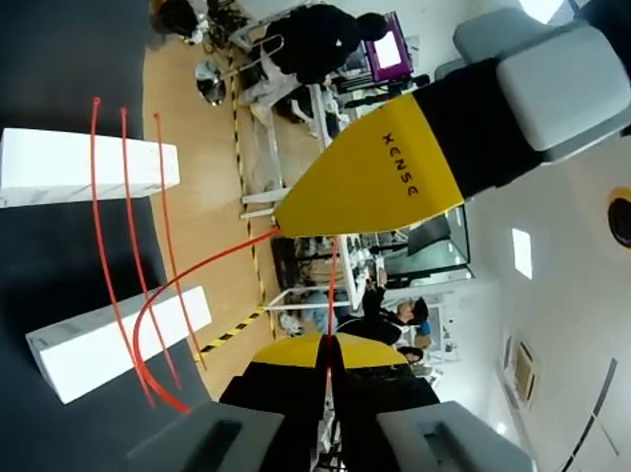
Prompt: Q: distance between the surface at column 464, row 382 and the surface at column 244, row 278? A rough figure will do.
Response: 440 cm.

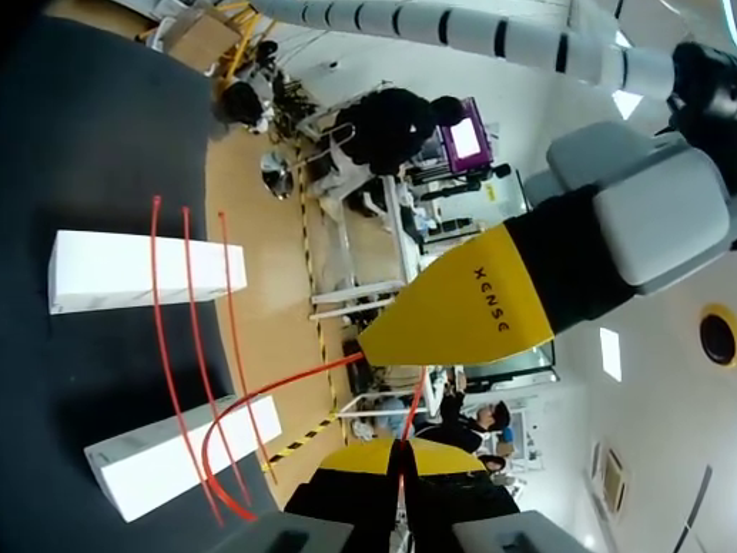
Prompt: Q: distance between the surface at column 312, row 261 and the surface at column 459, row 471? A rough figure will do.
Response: 222 cm.

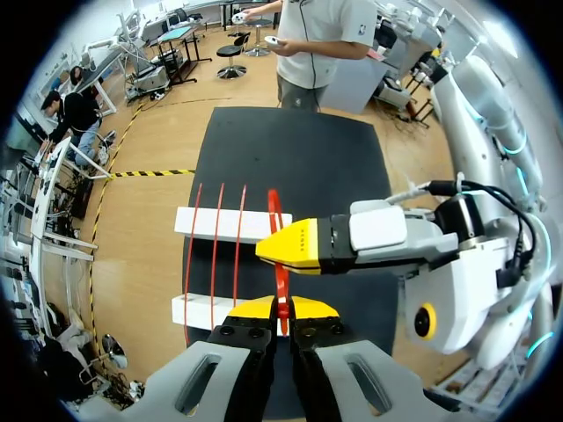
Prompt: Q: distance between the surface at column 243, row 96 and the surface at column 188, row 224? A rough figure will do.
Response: 178 cm.

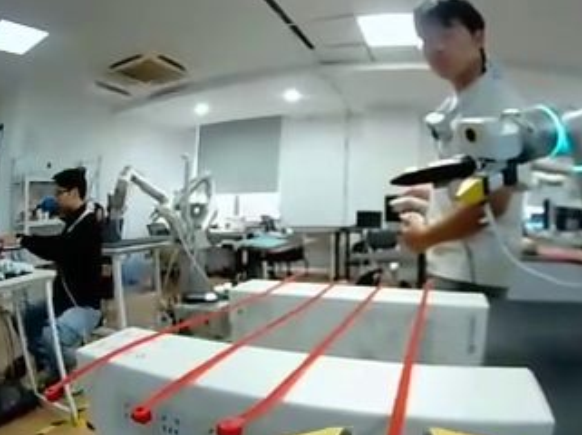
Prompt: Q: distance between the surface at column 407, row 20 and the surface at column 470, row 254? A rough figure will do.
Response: 263 cm.

